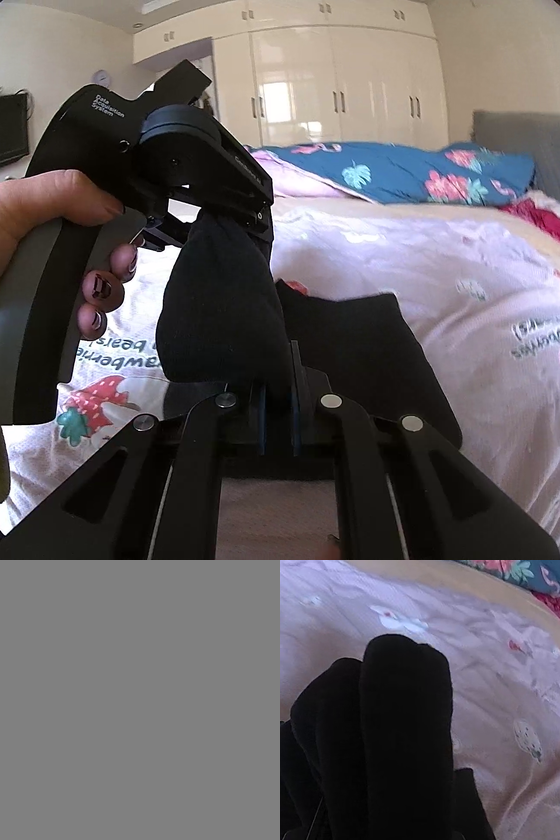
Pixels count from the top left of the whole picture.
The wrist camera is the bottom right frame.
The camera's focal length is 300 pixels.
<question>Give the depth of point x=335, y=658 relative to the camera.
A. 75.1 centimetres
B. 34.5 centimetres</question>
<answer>B</answer>
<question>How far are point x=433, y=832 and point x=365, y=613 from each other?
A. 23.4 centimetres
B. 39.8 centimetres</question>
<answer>B</answer>
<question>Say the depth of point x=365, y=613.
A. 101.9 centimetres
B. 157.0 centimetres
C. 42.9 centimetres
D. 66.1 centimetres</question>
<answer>C</answer>
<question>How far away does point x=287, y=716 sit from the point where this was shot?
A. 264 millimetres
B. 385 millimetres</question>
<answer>A</answer>
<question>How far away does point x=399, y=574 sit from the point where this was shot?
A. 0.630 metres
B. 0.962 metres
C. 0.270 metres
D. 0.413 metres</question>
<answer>A</answer>
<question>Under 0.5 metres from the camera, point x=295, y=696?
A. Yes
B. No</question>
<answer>A</answer>
